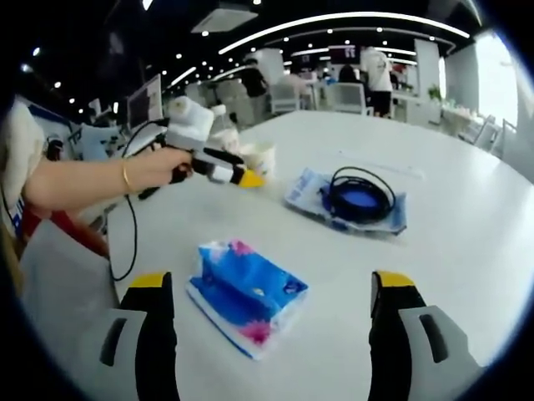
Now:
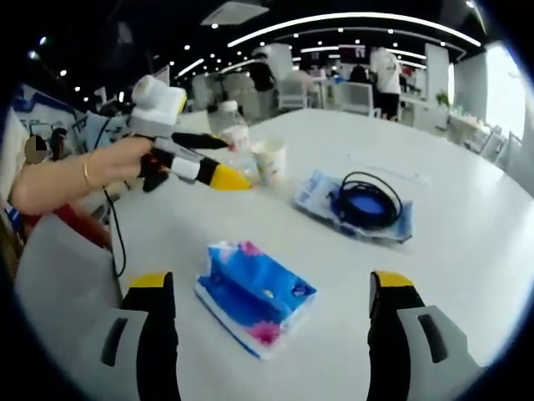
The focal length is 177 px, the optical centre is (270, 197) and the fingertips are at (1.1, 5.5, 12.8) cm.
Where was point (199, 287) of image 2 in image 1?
[192, 288]
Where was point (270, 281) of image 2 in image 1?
[261, 279]
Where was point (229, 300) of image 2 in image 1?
[222, 300]
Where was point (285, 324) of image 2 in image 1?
[274, 321]
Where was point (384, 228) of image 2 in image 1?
[377, 221]
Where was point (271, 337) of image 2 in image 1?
[263, 337]
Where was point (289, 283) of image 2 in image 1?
[281, 281]
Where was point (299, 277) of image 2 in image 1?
[290, 274]
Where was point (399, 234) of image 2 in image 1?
[393, 225]
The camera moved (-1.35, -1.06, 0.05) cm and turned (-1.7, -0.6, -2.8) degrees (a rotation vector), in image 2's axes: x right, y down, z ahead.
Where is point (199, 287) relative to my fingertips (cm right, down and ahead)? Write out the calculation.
Same point in image 1: (192, 288)
Lens distortion: large, but it mostly cancels out here
With the camera's turn undone = (192, 288) rotated by (1.7, 0.6, 2.8) degrees = (191, 277)
Disparity in y = 277 - 287 = -10 px
Pixels from centre = 277 - 197 = 80 px
Depth = (focal length × move down - pixels from centre × move ahead) / disparity = (177 × (-1.06) - 80 × 0.05) / (-10) = (-187.62 - 4) / (-10) = -191.62 / (-10) = 19.2 cm
Right of the camera ≈ -9.0 cm
Down from the camera ≈ 11.5 cm
From the fingertips = (right, down, depth) - fingertips = (-9.0, 11.5, 19.2) - (1.1, 5.5, 12.8) = (-10.1, 6.0, 6.4) cm
If I closed now, would that point be between the fingertips? no
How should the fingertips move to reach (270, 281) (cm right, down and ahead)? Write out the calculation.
Same point in image 1: (261, 279)
Lens distortion: too large to triangulate
Depth by eye ≈ 19.4 cm
Right of the camera ≈ 0.0 cm
Down from the camera ≈ 9.9 cm
From the fingertips = (right, down, depth) - fingertips = (0.0, 9.9, 19.4) - (1.1, 5.5, 12.8) = (-1.1, 4.4, 6.6) cm
If I closed now, would that point be between the fingertips? no
